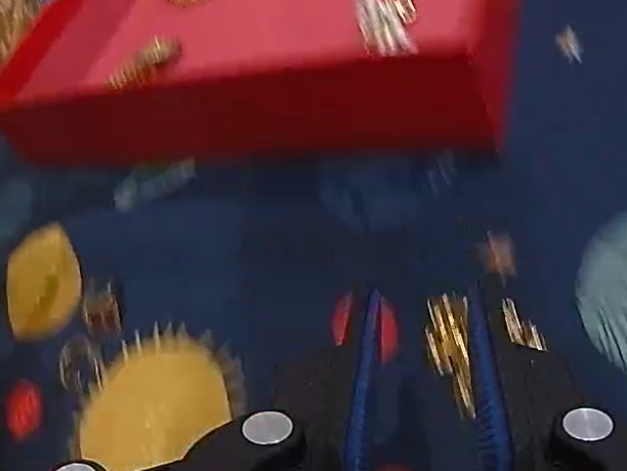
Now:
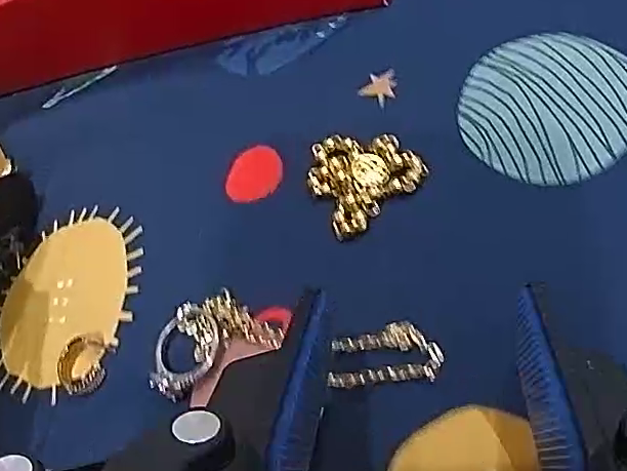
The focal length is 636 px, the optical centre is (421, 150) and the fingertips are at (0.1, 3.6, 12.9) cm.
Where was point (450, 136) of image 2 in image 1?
[571, 319]
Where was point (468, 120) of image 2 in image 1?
[589, 306]
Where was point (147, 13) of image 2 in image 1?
[236, 127]
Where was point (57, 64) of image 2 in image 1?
[127, 152]
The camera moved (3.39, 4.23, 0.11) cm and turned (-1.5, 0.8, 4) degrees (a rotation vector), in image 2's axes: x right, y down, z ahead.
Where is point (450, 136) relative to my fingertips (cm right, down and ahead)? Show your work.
Match in image 1: (571, 319)
Lens distortion: small
Without the rotation = (571, 319) rotated by (1.5, -0.8, -4) degrees = (571, 290)
Parallax in y = 290 - 136 = 154 px
Pixels from centre = 290 - 150 = 140 px
Depth = (focal length * move down - pixels from centre * move ahead) / parallax = (636 * 4.23 - 140 * 0.11) / 154 = (2690.28 - 15.4) / 154 = 2674.88 / 154 = 17.4 cm
Right of the camera = (x - centre x) * depth / focal length = (450 - 421) * 17.4 / 636 = 0.8 cm
Down from the camera = (y - centre y) * depth / focal length = (136 - 150) * 17.4 / 636 = -0.4 cm
From the fingertips = (right, down, depth) - fingertips = (0.8, -0.4, 17.4) - (0.1, 3.6, 12.9) = (0.7, -4.0, 4.5) cm
If I closed now, would that point be between the fingertips? no
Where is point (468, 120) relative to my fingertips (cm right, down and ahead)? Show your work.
Match in image 1: (589, 306)
Lens distortion: small
Without the rotation = (589, 306) rotated by (1.5, -0.8, -4) degrees = (588, 276)
Parallax in y = 276 - 120 = 156 px
Pixels from centre = 276 - 150 = 126 px
Depth = (focal length * move down - pixels from centre * move ahead) / parallax = (636 * 4.23 - 126 * 0.11) / 156 = (2690.28 - 13.86) / 156 = 2676.42 / 156 = 17.2 cm
Right of the camera = (x - centre x) * depth / focal length = (468 - 421) * 17.2 / 636 = 1.3 cm
Down from the camera = (y - centre y) * depth / focal length = (120 - 150) * 17.2 / 636 = -0.8 cm
From the fingertips = (right, down, depth) - fingertips = (1.3, -0.8, 17.2) - (0.1, 3.6, 12.9) = (1.2, -4.4, 4.3) cm
If I closed now, would that point be between the fingertips? no
